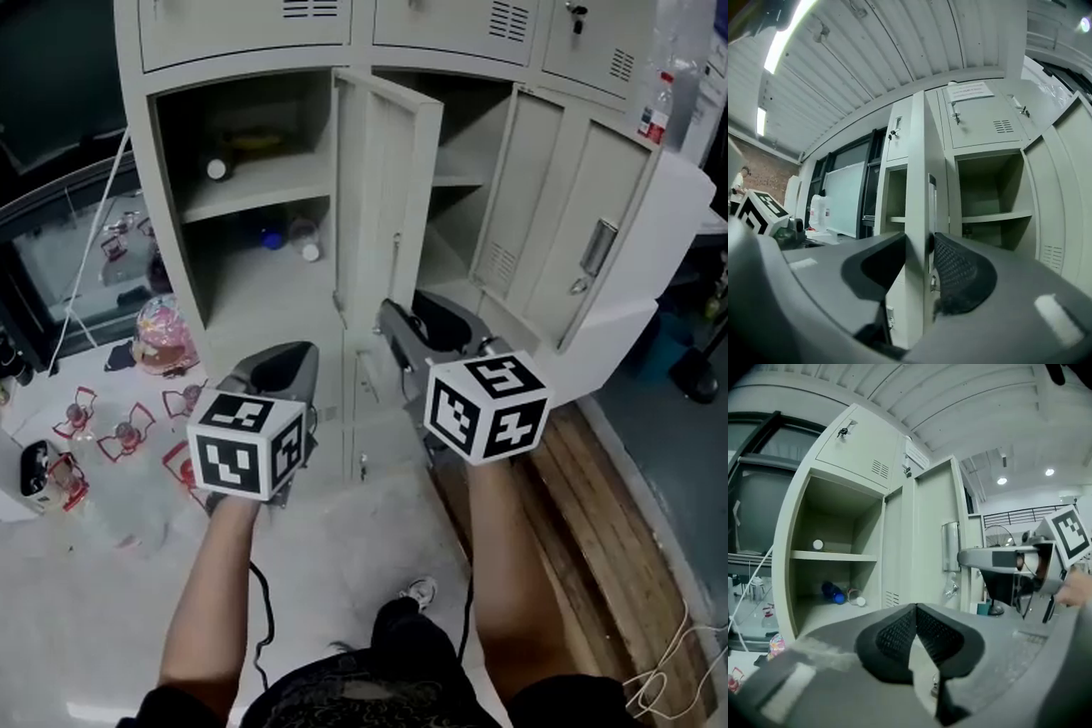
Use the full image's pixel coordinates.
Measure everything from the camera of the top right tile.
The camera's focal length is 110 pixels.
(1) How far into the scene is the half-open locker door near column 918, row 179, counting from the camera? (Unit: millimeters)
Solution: 112 millimeters
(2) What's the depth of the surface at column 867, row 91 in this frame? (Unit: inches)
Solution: 52.6 inches
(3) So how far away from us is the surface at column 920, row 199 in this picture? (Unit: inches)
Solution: 4.2 inches
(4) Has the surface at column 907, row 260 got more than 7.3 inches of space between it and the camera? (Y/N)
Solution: N
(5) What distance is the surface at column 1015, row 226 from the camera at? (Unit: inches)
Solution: 13.0 inches
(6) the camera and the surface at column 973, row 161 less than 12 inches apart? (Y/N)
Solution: N
